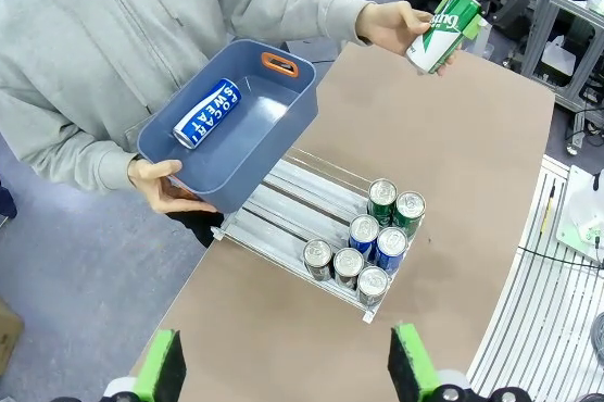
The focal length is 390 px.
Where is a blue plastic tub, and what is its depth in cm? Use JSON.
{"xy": [267, 68], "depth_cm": 68.5}
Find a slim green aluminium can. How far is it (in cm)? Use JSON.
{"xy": [457, 11], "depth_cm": 43.6}
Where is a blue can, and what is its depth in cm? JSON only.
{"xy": [224, 96], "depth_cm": 65.6}
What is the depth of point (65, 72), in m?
0.53
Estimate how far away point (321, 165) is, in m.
0.88
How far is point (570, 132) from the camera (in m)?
1.72
